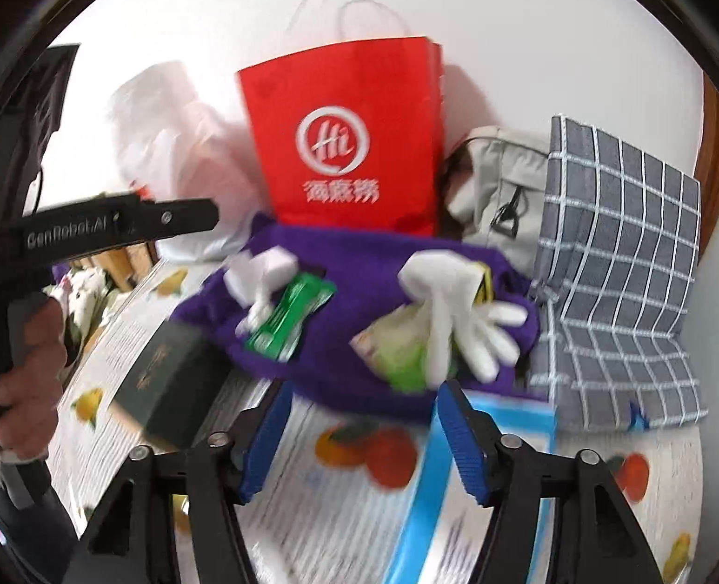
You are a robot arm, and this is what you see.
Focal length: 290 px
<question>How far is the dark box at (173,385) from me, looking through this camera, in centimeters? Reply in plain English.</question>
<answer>The dark box at (173,385) appears at a camera distance of 19.8 cm.</answer>
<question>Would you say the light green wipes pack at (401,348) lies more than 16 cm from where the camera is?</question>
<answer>yes</answer>
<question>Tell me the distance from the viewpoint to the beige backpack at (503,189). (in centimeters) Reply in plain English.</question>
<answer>From the viewpoint of this photo, the beige backpack at (503,189) is 28.4 cm away.</answer>
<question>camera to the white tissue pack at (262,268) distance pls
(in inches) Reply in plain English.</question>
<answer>In this image, the depth of the white tissue pack at (262,268) is roughly 12.1 in.</answer>
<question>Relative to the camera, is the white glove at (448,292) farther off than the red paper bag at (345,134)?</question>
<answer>no</answer>
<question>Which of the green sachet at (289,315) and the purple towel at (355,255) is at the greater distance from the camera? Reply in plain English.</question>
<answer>Of the green sachet at (289,315) and the purple towel at (355,255), the more remote from the camera is the purple towel.</answer>
